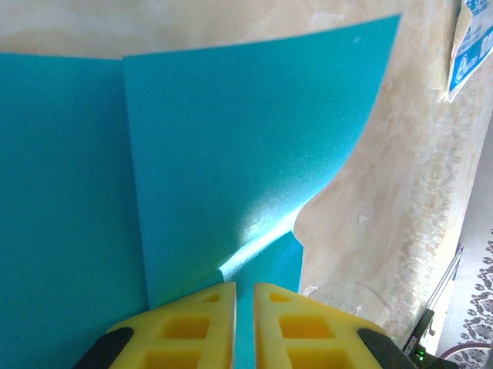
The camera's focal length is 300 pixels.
distance, fingertips to the blue paper near (243, 128) (inches):
2.0
